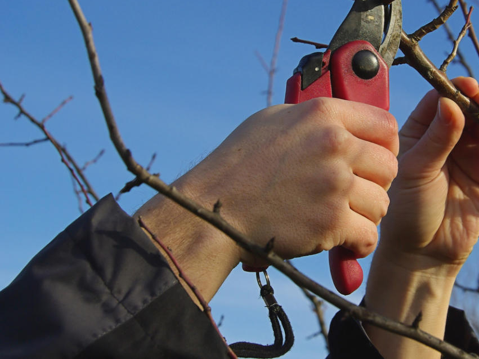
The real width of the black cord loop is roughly 1.4 in.
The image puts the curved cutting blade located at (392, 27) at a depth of 22.4 in.
